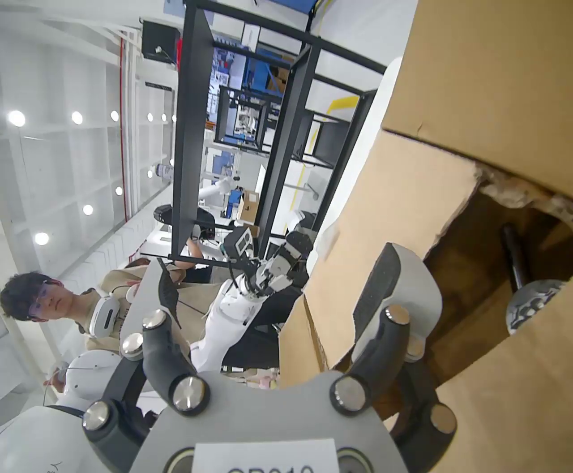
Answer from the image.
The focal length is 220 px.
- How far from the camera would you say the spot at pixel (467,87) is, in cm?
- 11.4 centimetres.
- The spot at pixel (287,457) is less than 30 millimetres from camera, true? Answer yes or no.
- No.
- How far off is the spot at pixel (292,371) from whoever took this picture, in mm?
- 294 millimetres.
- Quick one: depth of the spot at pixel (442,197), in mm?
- 131 millimetres.
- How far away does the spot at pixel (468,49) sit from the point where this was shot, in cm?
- 11.1 centimetres.
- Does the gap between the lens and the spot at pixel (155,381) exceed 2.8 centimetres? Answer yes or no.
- Yes.
